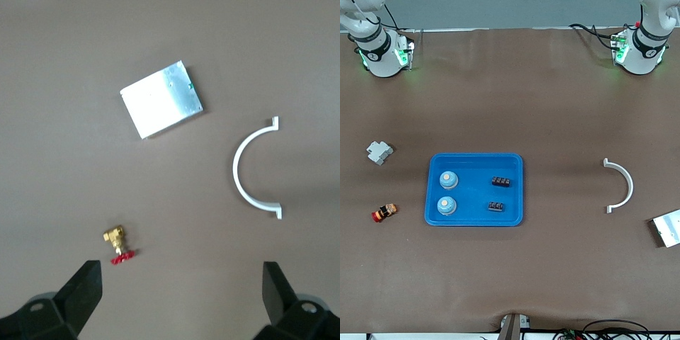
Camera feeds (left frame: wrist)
Which direction along the image's vertical axis must the gripper shift to point at the flat silver metal plate @ [162, 107]?
up
What's the left-right separation from the fingertips to the flat silver metal plate @ [162, 107] (m)?
0.06 metres to the left
Tell me whether the jaws would still fall short of the flat silver metal plate @ [162, 107] once pushed 0.51 metres along their axis. Write 1 for yes and 0 for no.
0
